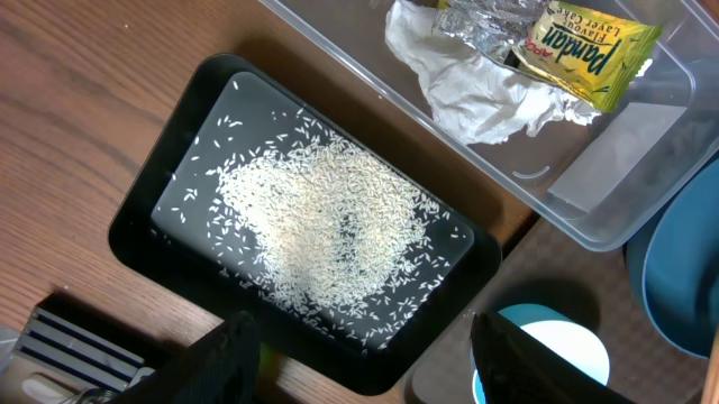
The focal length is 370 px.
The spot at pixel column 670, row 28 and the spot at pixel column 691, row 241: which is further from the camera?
the spot at pixel column 691, row 241

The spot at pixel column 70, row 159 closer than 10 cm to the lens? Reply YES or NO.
NO

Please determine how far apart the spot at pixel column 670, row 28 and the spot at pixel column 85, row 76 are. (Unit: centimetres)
39.9 cm

